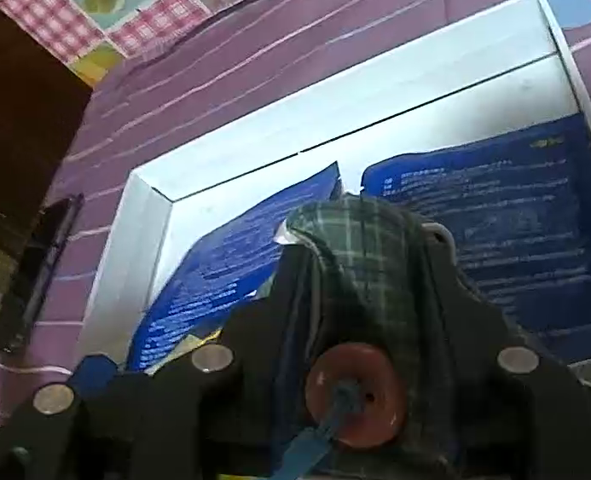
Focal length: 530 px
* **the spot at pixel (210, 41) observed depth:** 454 millimeters.
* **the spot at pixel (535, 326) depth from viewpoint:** 152 millimeters.
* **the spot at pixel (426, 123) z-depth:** 244 millimeters.
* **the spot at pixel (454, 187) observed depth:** 197 millimeters.
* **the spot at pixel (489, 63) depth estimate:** 223 millimeters.
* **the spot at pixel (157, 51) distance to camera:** 497 millimeters.
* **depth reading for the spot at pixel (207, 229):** 315 millimeters.
